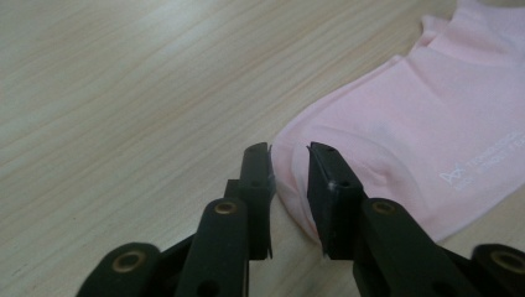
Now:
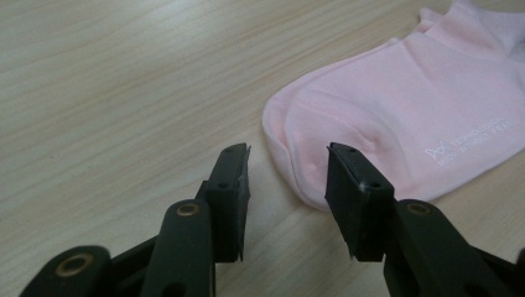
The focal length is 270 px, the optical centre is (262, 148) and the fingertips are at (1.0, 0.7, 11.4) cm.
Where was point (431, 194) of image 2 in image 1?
[450, 227]
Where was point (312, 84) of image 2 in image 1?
[316, 119]
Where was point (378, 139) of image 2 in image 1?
[388, 172]
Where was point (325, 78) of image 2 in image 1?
[328, 111]
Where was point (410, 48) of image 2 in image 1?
[414, 65]
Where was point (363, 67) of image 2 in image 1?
[366, 93]
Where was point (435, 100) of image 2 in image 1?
[448, 118]
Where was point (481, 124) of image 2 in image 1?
[497, 140]
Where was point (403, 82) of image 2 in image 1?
[412, 102]
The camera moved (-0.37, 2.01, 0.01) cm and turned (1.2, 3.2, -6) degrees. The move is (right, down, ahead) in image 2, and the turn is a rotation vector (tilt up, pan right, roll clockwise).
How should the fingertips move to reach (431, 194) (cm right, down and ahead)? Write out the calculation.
Match in image 1: (450, 227)
Lens distortion: small
Corrected for the turn = (450, 227) rotated by (-1.2, -3.2, 6) degrees = (420, 248)
Parallax in y = 248 − 194 = 54 px
Pixels from centre = 248 − 148 = 100 px
Depth = (focal length × move down − pixels from centre × move ahead) ÷ parallax = (270 × 2.01 − 100 × 0.01) ÷ 54 = (542.7 − 1) ÷ 54 = 541.7 ÷ 54 = 10.0 cm
Right of the camera = (x − centre x) × depth ÷ focal length = (431 − 262) × 10.0 ÷ 270 = 6.3 cm
Down from the camera = (y − centre y) × depth ÷ focal length = (194 − 148) × 10.0 ÷ 270 = 1.7 cm
Offset = (right, down, depth) − fingertips = (6.3, 1.7, 10.0) − (1.0, 0.7, 11.4) = (5.3, 1.0, -1.4) cm
Is that point where the fingertips would close? no
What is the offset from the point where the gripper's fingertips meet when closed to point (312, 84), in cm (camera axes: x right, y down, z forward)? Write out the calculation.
Match in image 1: (316, 119)
Lens distortion: small
Corrected for the turn = (316, 119) rotated by (-1.2, -3.2, 6) degrees = (303, 130)
Parallax in y = 130 − 84 = 46 px
Pixels from centre = 130 − 148 = -18 px
Depth = (focal length × move down − pixels from centre × move ahead) ÷ parallax = (270 × 2.01 − (-18) × 0.01) ÷ 46 = (542.7 − (-0.18)) ÷ 46 = 542.88 ÷ 46 = 11.8 cm
Right of the camera = (x − centre x) × depth ÷ focal length = (312 − 262) × 11.8 ÷ 270 = 2.2 cm
Down from the camera = (y − centre y) × depth ÷ focal length = (84 − 148) × 11.8 ÷ 270 = -2.8 cm
Offset = (right, down, depth) − fingertips = (2.2, -2.8, 11.8) − (1.0, 0.7, 11.4) = (1.2, -3.5, 0.4) cm
Is that point where the fingertips would close? no
